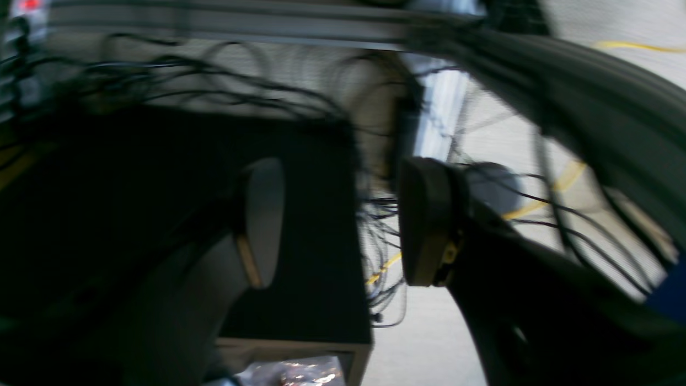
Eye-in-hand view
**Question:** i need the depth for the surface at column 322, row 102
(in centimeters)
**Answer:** 59.9 cm

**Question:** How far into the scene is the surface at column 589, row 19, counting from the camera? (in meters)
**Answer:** 0.552 m

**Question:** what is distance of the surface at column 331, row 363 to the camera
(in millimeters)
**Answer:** 269 mm

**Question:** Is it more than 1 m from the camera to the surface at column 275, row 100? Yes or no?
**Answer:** no

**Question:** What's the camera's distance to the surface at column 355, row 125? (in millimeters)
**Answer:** 624 mm

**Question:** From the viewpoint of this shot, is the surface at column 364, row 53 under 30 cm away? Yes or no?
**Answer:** no

